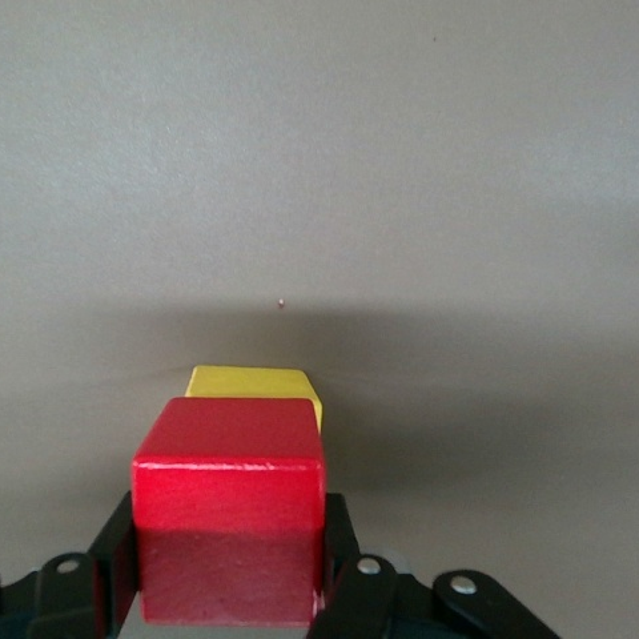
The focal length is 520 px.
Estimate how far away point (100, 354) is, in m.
0.23
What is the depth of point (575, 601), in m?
0.26
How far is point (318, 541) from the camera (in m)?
0.14
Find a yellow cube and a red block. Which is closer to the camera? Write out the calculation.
Yellow cube: pixel (212, 380), depth ≈ 21.3 cm
Red block: pixel (226, 471), depth ≈ 13.3 cm
Depths: 13.3 < 21.3
Closer: red block
